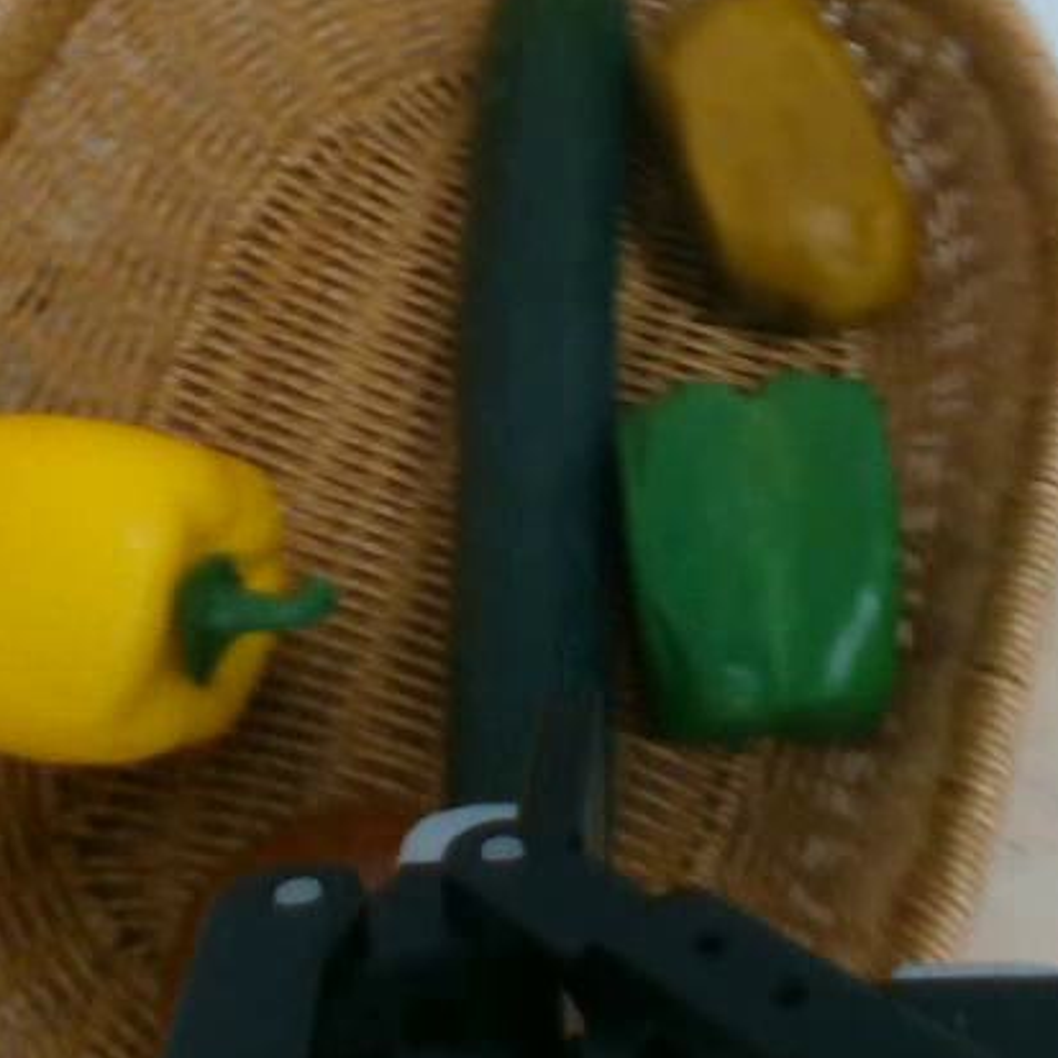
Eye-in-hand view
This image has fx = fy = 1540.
- Assuming grippers parked at each side edge of the image and the closer one picks things up, will the left gripper pick up the green bell pepper seen at (764, 564)?
- No
- If the long dark green cucumber seen at (539, 372) and the bright yellow bell pepper seen at (60, 585) traded places, would the long dark green cucumber seen at (539, 372) end up to the left or right of the bright yellow bell pepper seen at (60, 585)?
- Left
- If the green bell pepper seen at (764, 564) were packed so it is in the same image column as the long dark green cucumber seen at (539, 372), would that mean pushing it left?
- Yes
- To keep the bright yellow bell pepper seen at (60, 585) in the shot while discarding one half, left or right, which half goes?
- Right
- Plotting raw top-origin pixel (x, y) centers on a standard y-up chart, which point sits nearer the chart's bottom, the green bell pepper seen at (764, 564) or the long dark green cucumber seen at (539, 372)?
- The long dark green cucumber
